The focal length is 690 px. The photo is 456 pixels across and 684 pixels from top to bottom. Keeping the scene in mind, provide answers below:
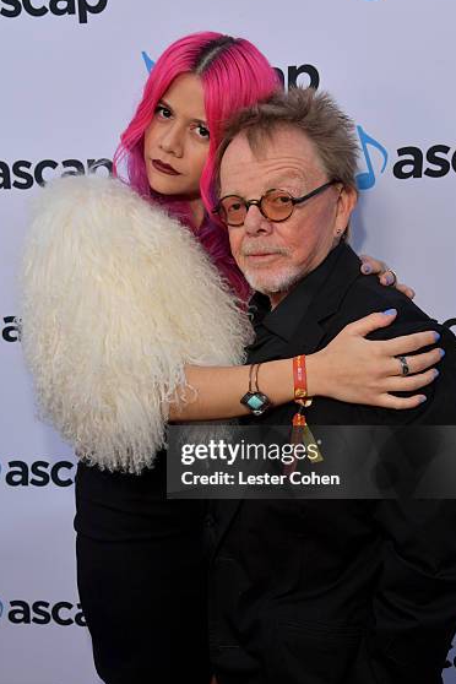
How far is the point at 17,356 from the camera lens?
82.4 inches

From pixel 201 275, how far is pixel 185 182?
27cm

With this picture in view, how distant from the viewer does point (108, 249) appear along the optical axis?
1.21 meters

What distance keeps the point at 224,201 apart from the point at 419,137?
2.40ft

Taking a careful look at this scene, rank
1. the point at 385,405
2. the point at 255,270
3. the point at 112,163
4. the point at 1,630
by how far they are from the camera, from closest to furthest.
the point at 385,405 < the point at 255,270 < the point at 112,163 < the point at 1,630

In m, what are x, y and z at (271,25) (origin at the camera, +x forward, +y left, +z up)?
(1.76, -0.11, 0.81)

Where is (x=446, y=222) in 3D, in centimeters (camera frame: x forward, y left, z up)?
(180, -57, 31)

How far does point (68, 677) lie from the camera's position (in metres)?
2.30

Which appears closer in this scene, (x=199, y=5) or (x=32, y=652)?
(x=199, y=5)

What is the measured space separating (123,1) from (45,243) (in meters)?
0.92

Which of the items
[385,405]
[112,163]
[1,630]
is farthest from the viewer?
[1,630]

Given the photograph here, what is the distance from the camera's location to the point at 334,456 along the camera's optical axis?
1.13m

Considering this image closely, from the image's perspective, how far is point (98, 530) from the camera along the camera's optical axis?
4.59ft

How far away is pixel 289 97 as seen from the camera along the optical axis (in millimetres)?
1282

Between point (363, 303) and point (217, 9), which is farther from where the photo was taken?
point (217, 9)

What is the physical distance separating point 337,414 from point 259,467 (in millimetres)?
182

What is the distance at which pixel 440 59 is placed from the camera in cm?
171

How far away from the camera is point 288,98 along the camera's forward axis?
1.28 m

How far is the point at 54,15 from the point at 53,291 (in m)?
1.02

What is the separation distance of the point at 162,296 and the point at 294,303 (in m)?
0.24

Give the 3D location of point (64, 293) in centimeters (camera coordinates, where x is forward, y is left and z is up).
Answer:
(121, 29, 9)

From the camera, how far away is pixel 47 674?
231cm
